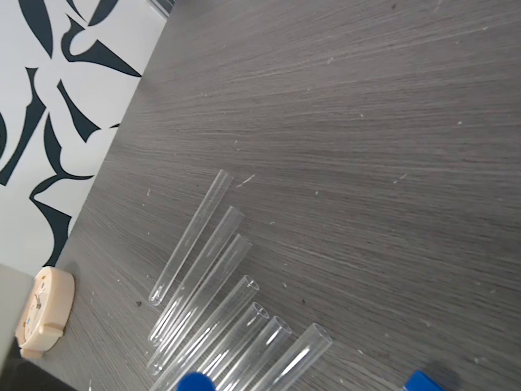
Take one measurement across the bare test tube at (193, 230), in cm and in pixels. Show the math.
True span ≈ 16.0 cm
Opposite edges: (151, 304), (227, 173)
Span in the image = √((227 − 151)² + (304 − 173)²) = 151 px
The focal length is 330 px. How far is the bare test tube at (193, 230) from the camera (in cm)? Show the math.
Depth = focal length × true span ÷ span in the image = 330 × 16.0 ÷ 151 = 35.0 cm
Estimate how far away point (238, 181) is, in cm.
34.1
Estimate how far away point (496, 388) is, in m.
0.15
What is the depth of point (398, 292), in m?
0.19
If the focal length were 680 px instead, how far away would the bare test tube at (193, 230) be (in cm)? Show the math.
Depth = focal length × true span ÷ span in the image = 680 × 16.0 ÷ 151 = 72.1 cm
